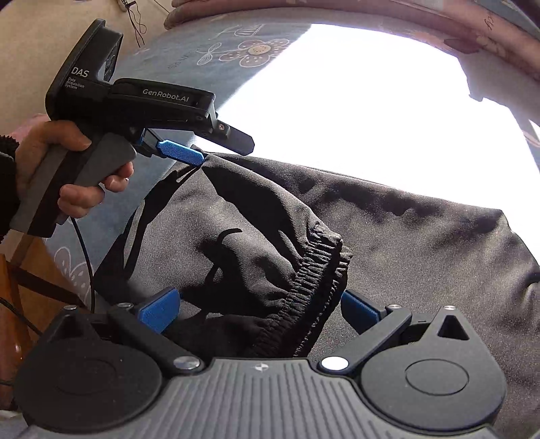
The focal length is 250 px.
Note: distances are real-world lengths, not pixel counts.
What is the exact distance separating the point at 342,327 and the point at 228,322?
0.090m

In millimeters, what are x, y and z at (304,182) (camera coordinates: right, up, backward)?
(39, 50, -246)

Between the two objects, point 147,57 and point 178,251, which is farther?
point 147,57

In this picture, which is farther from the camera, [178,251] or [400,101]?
[400,101]

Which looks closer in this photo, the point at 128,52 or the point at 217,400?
the point at 217,400

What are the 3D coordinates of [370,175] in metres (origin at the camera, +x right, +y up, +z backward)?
(0.113, 0.062, -0.249)

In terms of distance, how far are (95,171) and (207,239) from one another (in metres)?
0.121

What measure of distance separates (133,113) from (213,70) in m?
0.385

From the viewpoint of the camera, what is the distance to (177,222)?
0.846ft

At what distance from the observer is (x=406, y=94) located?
30.5 cm

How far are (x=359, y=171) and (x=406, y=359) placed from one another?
0.762 feet

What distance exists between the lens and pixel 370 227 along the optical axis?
0.218 meters

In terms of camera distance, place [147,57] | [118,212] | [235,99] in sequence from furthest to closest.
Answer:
[147,57] → [235,99] → [118,212]

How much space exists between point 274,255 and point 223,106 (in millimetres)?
279

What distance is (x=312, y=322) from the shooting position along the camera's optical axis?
176mm

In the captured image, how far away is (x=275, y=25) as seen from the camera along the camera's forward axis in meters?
0.535

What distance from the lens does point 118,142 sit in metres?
0.160

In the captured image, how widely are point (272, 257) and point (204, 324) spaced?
7.9cm

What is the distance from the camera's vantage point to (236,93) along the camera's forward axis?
0.369 metres

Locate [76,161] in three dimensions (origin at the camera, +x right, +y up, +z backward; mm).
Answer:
(-142, 54, -145)

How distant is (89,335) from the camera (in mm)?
61

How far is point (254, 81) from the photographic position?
1.241 ft

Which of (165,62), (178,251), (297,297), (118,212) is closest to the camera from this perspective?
(297,297)
